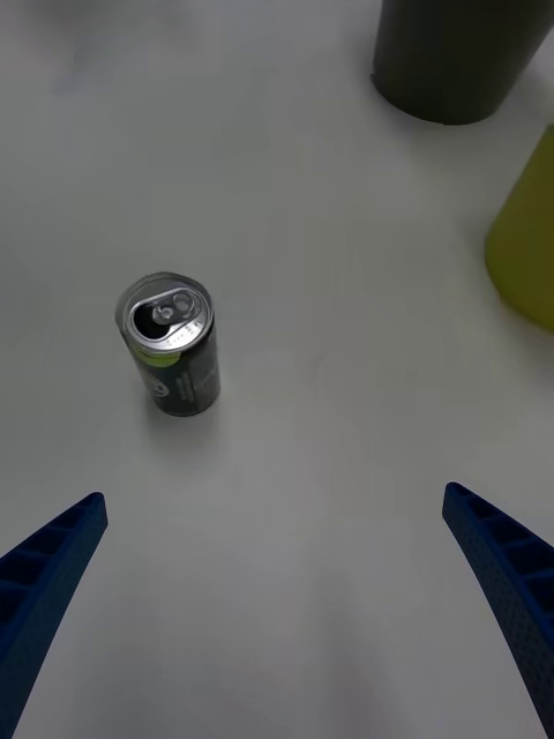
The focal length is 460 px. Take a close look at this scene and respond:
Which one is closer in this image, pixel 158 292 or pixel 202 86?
pixel 158 292

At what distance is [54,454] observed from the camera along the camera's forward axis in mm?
299

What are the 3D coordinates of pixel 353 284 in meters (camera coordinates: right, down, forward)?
(0.068, -0.074, 0.381)

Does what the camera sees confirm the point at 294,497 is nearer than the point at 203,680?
No

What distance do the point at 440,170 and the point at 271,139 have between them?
0.169 meters

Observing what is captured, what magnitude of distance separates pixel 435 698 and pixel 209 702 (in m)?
0.131

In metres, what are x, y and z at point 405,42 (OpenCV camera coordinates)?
(0.129, -0.321, 0.434)

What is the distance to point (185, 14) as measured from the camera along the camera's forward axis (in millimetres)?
524

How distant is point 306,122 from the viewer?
1.511 feet

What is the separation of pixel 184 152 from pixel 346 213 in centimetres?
16.6

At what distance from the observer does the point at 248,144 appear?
442mm

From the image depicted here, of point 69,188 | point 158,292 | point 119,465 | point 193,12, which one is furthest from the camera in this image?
point 193,12

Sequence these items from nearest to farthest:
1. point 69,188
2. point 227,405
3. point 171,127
1. point 227,405
2. point 69,188
3. point 171,127

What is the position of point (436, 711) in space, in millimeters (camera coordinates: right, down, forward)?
(95, 196, 259)

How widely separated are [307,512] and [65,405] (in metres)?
0.182

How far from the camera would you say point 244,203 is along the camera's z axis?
1.343 feet

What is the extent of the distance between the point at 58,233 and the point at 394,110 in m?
0.364

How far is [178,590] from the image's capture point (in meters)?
0.274

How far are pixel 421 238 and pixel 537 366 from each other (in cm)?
14.7

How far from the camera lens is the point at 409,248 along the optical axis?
15.77 inches

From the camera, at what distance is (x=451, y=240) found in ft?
1.337

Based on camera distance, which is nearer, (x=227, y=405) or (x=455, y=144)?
(x=227, y=405)

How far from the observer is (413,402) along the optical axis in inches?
13.37
